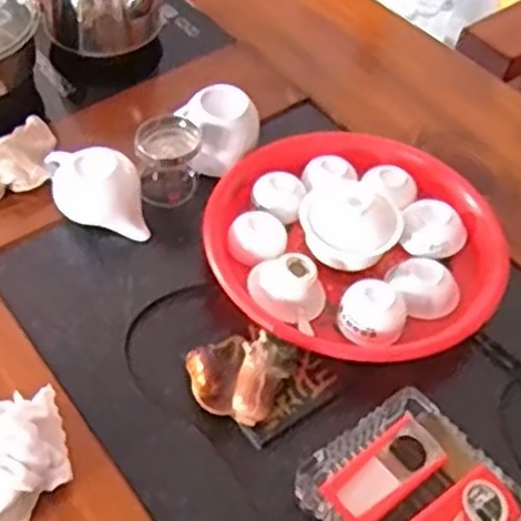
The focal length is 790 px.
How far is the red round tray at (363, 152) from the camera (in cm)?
70.3
